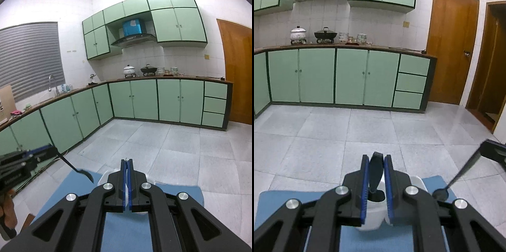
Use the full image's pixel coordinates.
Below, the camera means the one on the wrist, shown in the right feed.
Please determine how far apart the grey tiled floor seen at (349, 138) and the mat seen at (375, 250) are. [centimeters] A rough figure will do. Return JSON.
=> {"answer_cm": 124}
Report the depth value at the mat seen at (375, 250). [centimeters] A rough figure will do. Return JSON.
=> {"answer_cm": 28}
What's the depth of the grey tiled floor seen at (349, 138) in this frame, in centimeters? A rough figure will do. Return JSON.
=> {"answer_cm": 148}
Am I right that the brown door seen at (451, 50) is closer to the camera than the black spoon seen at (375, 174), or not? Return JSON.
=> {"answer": false}
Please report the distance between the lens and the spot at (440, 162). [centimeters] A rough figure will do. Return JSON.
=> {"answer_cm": 132}
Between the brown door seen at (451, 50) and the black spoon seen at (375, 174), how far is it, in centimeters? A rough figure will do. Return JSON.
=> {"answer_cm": 270}
